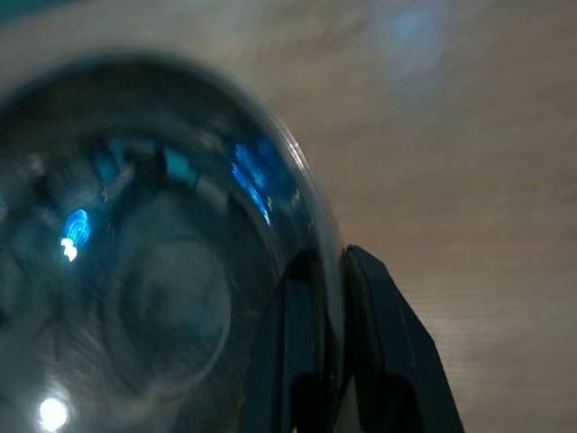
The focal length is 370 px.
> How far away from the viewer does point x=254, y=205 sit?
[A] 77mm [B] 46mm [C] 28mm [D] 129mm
D
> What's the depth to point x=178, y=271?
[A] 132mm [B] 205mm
A
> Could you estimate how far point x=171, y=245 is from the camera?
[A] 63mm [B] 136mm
B
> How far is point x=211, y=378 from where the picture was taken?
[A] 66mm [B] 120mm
B
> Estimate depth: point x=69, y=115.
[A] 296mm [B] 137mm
B
